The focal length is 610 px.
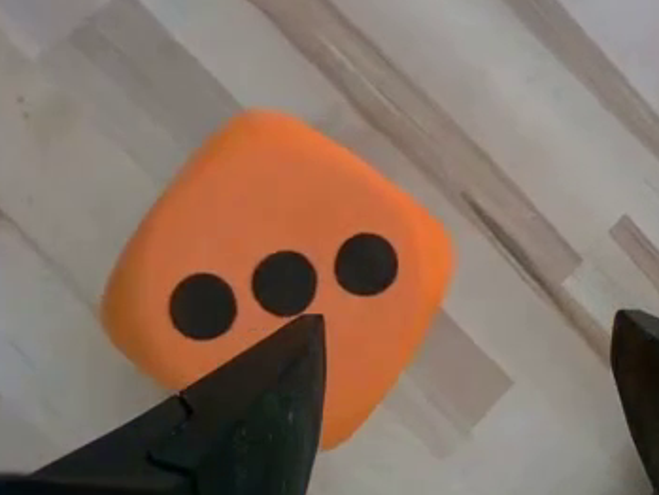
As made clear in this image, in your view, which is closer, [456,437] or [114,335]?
[114,335]

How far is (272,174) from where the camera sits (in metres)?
0.167

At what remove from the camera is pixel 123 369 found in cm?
24.3

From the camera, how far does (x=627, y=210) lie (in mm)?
255

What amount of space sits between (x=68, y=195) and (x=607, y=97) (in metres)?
0.221

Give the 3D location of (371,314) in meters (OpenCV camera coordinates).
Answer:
(0.012, 0.018, 0.167)

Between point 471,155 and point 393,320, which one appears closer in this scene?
point 393,320

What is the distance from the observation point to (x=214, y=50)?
0.248 meters

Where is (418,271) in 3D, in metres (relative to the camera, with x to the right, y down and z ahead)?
(0.025, 0.006, 0.168)

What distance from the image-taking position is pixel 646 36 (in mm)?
258

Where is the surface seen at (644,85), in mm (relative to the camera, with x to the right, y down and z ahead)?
(141, -72, 257)

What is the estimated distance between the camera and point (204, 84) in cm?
24.7

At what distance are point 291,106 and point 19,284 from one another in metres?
0.118

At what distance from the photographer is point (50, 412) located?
0.241 metres

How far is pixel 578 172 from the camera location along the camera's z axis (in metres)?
0.254

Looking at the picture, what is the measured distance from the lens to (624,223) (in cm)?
25.5

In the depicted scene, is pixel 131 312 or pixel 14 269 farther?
pixel 14 269

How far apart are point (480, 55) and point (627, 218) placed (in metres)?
0.096

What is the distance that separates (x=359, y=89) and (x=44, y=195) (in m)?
0.124

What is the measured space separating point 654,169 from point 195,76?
197 mm

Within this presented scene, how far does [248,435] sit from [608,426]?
22.9 centimetres
